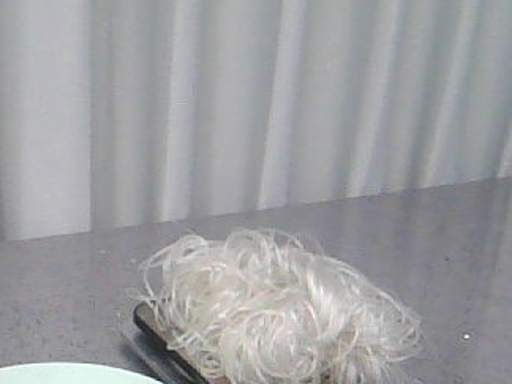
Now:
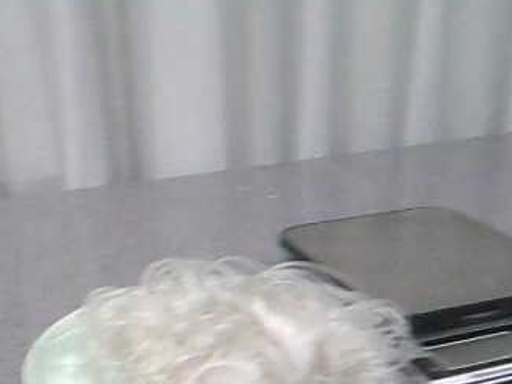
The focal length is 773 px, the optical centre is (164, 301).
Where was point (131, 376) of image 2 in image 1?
out of view
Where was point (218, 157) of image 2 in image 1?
[83, 217]
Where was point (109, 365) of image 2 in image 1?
out of view
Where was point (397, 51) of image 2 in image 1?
[249, 121]
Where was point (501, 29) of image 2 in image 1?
[342, 103]
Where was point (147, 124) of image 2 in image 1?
[11, 185]
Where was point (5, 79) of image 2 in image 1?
out of view
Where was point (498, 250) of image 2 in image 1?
hidden
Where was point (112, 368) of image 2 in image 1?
out of view
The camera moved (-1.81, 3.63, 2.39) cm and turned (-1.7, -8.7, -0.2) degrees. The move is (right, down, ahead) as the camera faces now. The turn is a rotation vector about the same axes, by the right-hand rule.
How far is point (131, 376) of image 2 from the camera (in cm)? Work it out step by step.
Same point in image 1: out of view, so can't triangulate
Depth by eye ≈ 35.8 cm
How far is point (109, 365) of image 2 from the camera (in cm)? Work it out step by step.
Same point in image 1: out of view, so can't triangulate
Depth by eye ≈ 37.4 cm
